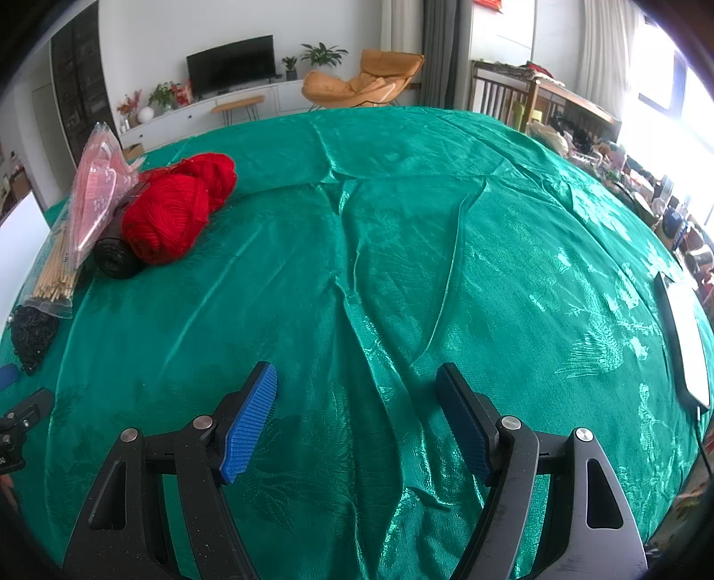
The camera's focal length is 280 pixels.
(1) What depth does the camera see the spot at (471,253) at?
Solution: approx. 17.6 centimetres
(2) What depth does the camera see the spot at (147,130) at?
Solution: approx. 186.2 centimetres
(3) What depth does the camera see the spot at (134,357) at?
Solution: approx. 12.4 centimetres
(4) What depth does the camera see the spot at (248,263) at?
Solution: approx. 17.3 centimetres
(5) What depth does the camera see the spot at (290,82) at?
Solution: approx. 198.1 centimetres
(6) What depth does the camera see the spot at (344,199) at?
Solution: approx. 22.2 centimetres
